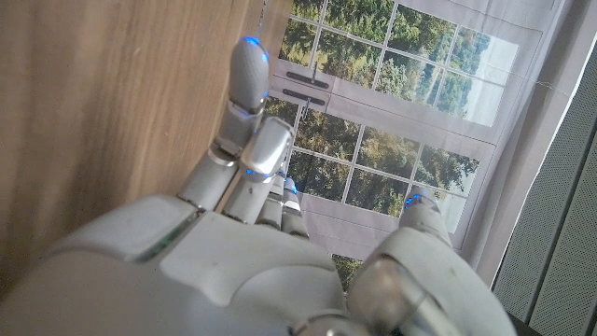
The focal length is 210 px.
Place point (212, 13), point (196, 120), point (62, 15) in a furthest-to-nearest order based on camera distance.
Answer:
point (196, 120) → point (212, 13) → point (62, 15)

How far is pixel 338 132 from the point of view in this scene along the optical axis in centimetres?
63.1

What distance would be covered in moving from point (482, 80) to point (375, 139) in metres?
0.365

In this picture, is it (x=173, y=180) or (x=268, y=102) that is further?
(x=268, y=102)

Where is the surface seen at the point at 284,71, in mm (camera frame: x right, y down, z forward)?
(-52, -277, 601)

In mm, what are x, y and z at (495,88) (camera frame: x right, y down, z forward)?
(595, -248, 641)

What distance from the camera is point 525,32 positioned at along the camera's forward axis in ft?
2.048

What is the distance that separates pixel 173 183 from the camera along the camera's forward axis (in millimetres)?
203

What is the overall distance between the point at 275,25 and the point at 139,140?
422mm

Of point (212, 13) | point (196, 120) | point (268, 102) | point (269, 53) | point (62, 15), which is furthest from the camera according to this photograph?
point (268, 102)

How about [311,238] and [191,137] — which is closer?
[191,137]

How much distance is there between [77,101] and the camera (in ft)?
0.315

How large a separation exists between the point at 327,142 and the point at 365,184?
0.559ft

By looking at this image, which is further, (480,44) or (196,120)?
(480,44)

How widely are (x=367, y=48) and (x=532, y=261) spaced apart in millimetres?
1420

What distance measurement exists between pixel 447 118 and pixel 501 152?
0.211m

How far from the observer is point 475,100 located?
0.643 m

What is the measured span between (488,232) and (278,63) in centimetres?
83.2

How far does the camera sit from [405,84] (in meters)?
0.628

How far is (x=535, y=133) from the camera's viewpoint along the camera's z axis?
643mm

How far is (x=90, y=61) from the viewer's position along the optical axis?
97 mm

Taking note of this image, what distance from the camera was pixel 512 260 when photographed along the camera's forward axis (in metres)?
1.223

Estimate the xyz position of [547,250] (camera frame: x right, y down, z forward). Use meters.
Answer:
(1.282, 0.363, 1.094)
